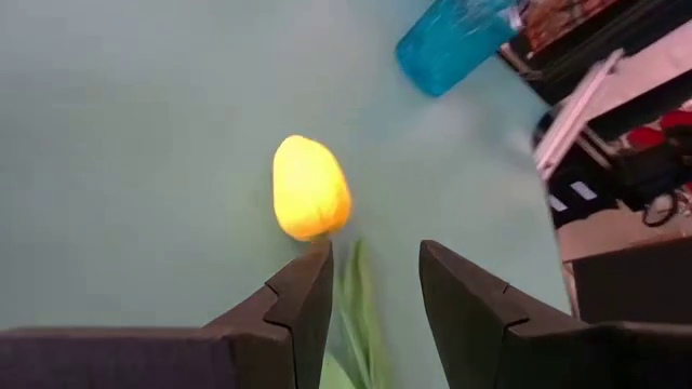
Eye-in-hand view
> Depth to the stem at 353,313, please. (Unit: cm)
The camera is 16.1 centimeters from the stem at 353,313.
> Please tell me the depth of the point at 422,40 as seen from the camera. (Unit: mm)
Roughly 281 millimeters from the viewpoint.
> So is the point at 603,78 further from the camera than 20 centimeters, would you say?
Yes.
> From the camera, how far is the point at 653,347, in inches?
1.4 inches, roughly.
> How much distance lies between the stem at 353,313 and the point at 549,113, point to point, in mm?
369 millimeters
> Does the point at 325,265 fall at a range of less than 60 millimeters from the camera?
No.
